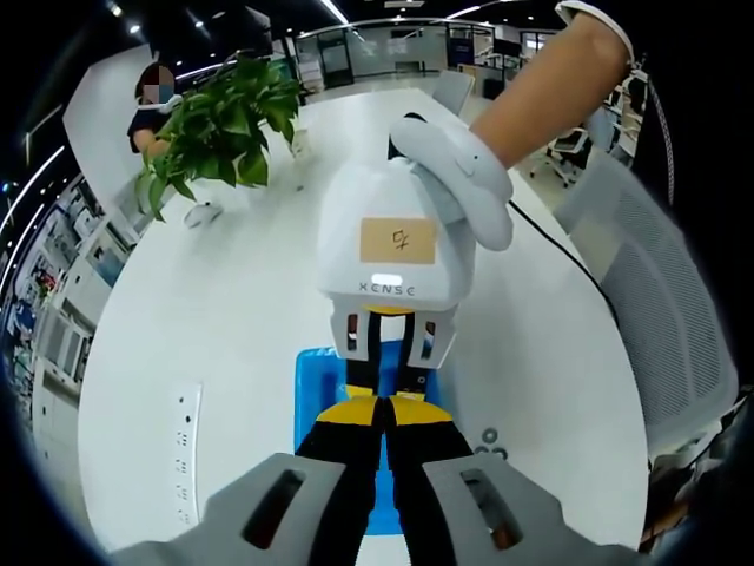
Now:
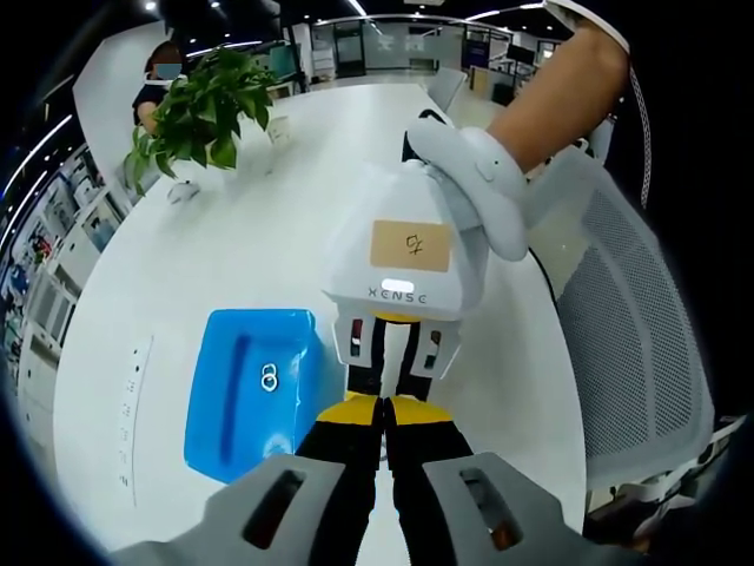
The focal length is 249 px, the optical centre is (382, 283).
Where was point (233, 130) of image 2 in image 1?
[262, 143]
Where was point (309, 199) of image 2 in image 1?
hidden
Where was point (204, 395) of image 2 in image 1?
hidden
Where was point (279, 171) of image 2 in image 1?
[312, 186]
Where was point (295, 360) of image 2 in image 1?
hidden
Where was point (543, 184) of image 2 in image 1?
[580, 189]
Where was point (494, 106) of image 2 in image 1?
[484, 102]
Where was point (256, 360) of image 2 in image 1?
hidden
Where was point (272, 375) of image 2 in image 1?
hidden
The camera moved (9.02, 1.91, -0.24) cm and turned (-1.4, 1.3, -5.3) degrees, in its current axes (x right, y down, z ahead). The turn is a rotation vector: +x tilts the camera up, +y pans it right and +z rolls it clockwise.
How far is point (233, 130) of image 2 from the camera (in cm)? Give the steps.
Match in image 1: (262, 143)
Lens distortion: too large to triangulate
Depth ≈ 36.5 cm
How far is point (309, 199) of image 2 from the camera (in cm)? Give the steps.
Match in image 1: hidden, so can't triangulate
Depth ≈ 40.9 cm
